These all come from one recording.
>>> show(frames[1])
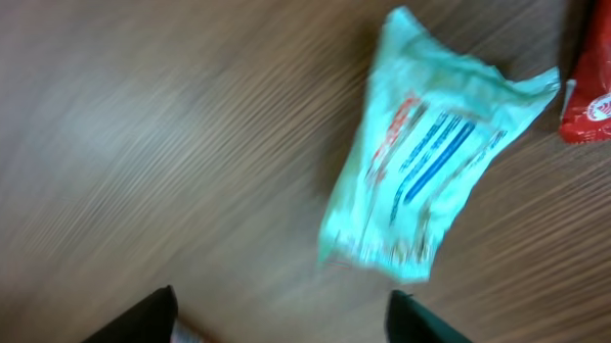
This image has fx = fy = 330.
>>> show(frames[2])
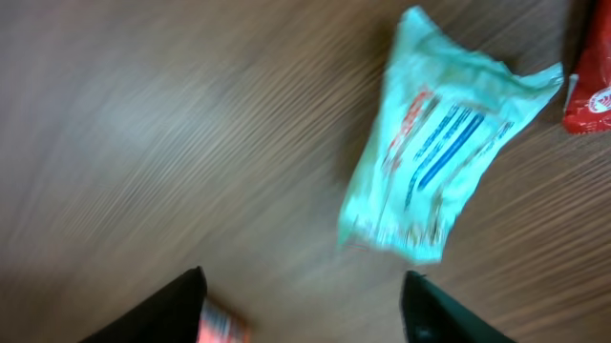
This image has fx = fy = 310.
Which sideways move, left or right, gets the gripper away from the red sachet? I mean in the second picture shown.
left
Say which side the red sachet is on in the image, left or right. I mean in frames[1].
right
